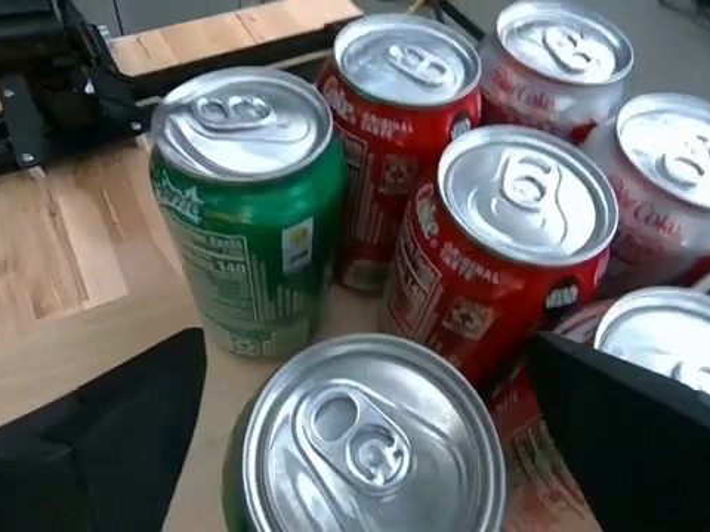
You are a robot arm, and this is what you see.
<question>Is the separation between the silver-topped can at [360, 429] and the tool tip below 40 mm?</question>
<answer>yes</answer>
